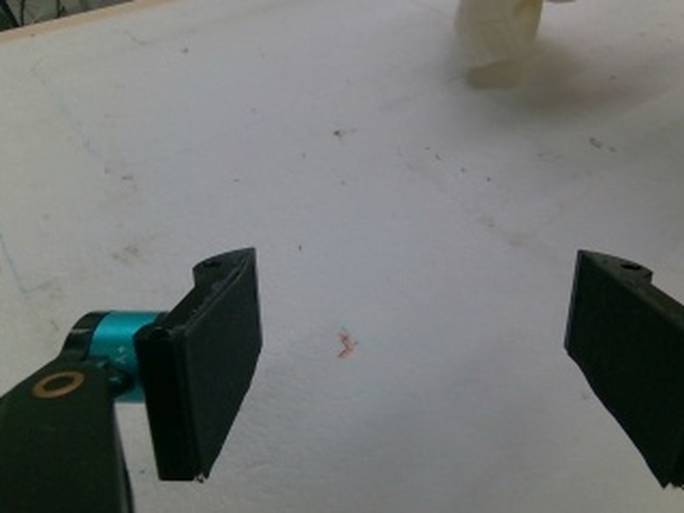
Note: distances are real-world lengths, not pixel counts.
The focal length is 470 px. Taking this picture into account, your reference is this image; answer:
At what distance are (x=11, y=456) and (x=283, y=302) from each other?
0.14 meters

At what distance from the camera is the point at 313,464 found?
14.9cm

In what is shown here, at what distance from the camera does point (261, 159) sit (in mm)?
254

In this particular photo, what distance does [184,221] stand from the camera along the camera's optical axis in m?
0.22

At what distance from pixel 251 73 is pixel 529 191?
199 millimetres

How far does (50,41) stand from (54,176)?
0.571ft

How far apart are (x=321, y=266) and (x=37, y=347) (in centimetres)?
11.3

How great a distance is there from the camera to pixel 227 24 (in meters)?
0.37

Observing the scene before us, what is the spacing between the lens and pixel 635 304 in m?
0.08

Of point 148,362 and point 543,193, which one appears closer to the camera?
point 148,362

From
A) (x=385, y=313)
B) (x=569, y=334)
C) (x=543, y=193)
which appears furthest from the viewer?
(x=543, y=193)

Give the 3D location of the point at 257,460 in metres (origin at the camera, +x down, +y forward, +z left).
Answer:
(0.066, 0.150, 0.027)

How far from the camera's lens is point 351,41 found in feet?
1.13

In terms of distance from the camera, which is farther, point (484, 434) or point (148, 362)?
point (484, 434)

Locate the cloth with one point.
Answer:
[499,37]

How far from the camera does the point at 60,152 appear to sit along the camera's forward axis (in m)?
0.26

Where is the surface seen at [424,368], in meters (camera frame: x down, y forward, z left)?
(0.041, 0.169, -0.030)

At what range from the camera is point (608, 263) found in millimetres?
90
